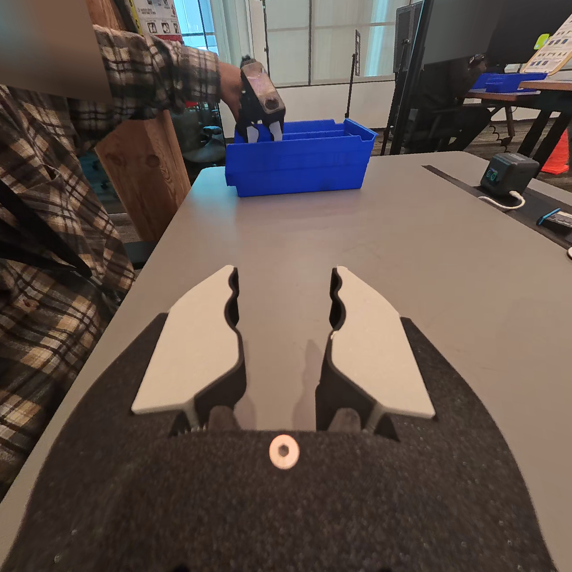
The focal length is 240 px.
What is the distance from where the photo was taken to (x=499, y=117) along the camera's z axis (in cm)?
463.9

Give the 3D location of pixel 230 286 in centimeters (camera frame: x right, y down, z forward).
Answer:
(-2.5, 0.0, 10.8)

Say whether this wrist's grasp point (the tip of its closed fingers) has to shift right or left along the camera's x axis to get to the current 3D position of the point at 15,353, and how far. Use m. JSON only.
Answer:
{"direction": "left", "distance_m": 0.231}

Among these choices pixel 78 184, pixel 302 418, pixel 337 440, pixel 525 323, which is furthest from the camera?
pixel 78 184

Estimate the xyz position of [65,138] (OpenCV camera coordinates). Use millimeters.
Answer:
(-303, -202, 329)

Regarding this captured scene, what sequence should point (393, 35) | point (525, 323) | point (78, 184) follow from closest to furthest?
point (525, 323) < point (78, 184) < point (393, 35)

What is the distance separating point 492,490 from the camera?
47mm

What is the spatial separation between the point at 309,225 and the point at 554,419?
0.345 m

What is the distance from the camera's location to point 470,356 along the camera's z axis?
0.213m

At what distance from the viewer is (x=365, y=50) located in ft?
12.934

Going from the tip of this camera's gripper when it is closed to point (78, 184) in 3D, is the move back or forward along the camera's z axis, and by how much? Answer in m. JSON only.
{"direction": "forward", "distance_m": 0.168}

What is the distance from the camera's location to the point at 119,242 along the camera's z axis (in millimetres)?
368

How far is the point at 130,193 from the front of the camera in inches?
28.72

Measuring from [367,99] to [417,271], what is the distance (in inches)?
212.22

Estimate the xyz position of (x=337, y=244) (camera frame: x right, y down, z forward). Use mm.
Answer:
(77, -63, 359)

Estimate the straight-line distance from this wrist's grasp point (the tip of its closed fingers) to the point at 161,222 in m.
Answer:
0.800

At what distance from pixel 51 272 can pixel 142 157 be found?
1.864ft

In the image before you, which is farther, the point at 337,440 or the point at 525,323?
the point at 525,323

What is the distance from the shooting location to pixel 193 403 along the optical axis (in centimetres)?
6.2

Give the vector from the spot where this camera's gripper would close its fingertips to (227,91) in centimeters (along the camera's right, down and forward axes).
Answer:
(-11.6, -37.2, 32.8)

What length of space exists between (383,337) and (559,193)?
646 mm

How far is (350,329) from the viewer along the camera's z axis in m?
0.085

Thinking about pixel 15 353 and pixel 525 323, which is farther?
pixel 525 323

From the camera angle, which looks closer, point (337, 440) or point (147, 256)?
point (337, 440)

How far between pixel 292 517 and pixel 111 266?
0.392 metres

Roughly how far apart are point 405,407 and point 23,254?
31.6 cm

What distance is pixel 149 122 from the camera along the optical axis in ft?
2.072
